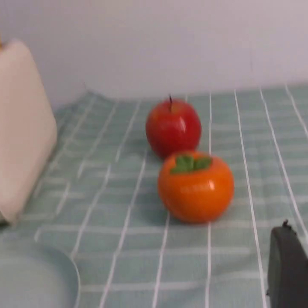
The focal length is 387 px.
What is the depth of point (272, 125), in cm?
60.6
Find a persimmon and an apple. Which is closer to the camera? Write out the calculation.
Persimmon: pixel (196, 188), depth ≈ 39.6 cm
Apple: pixel (173, 128), depth ≈ 52.0 cm
Compare the depths: 39.6 < 52.0
Answer: persimmon
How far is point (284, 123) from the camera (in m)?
0.61
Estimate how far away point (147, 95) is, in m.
0.81
